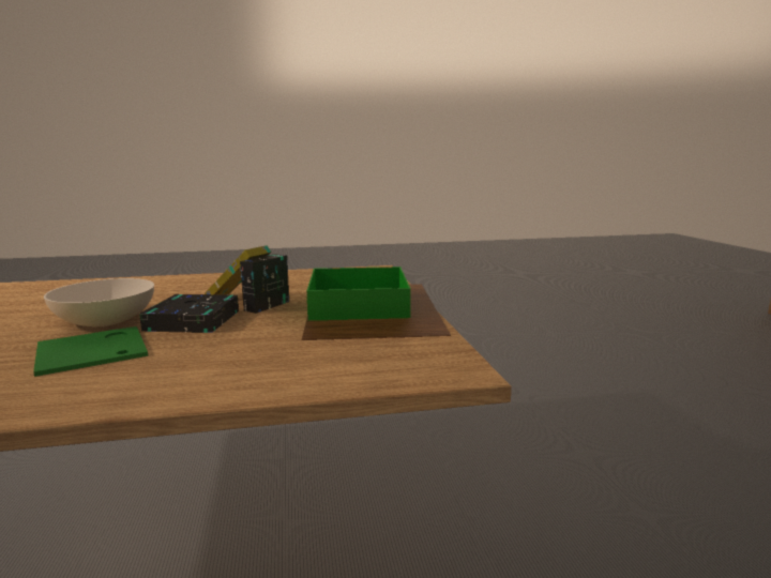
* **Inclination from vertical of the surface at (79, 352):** 90 degrees
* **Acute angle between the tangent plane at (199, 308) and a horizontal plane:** 1 degree
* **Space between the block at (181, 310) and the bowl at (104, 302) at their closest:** 2.1 cm
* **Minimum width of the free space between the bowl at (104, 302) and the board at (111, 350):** 2.9 cm
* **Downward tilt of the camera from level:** 14 degrees
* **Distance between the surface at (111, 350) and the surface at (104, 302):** 13.9 cm
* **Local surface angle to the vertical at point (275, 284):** 0 degrees
